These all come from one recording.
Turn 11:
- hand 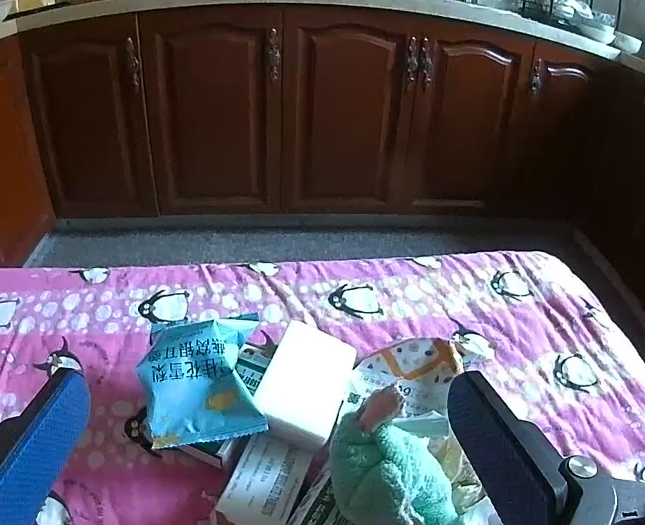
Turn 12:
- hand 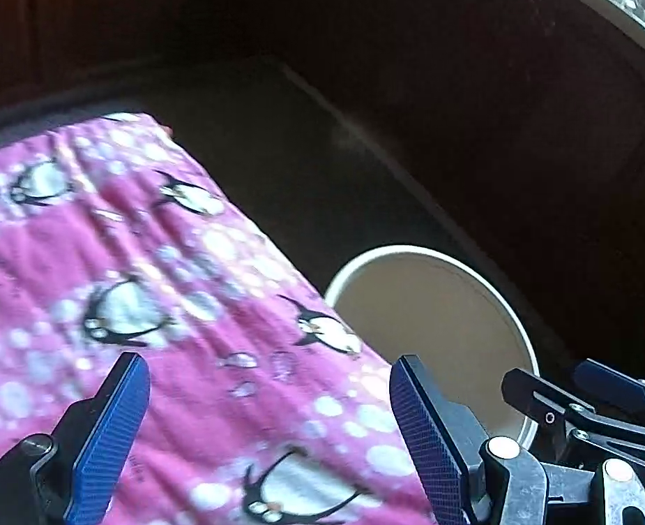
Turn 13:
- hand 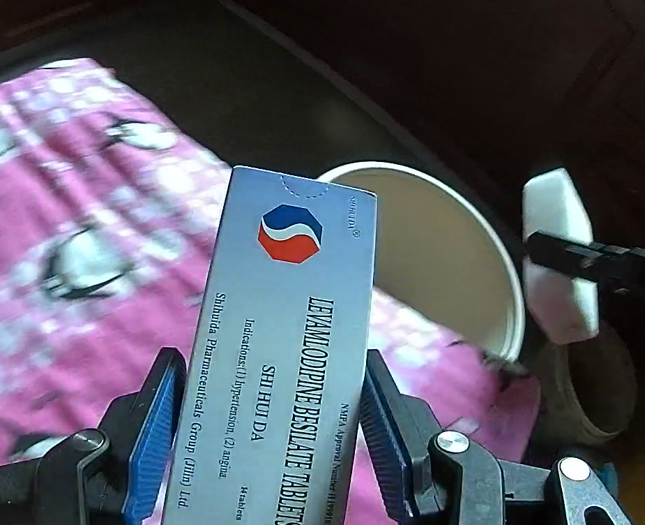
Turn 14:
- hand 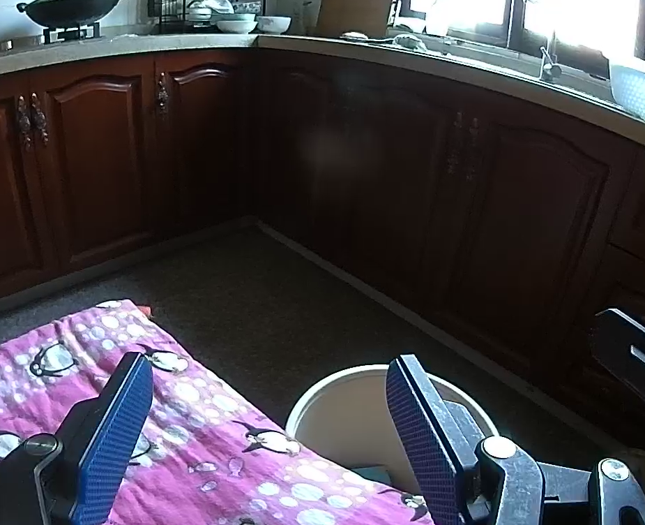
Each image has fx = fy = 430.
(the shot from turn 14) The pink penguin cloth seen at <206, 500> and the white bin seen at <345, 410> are 30.7 centimeters apart.
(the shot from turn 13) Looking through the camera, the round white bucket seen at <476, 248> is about 49.5 centimeters away.
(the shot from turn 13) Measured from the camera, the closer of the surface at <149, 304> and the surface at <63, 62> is the surface at <149, 304>.
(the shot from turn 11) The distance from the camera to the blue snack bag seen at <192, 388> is 26.9 centimeters.
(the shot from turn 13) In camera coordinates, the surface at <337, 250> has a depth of 12.2 centimeters.
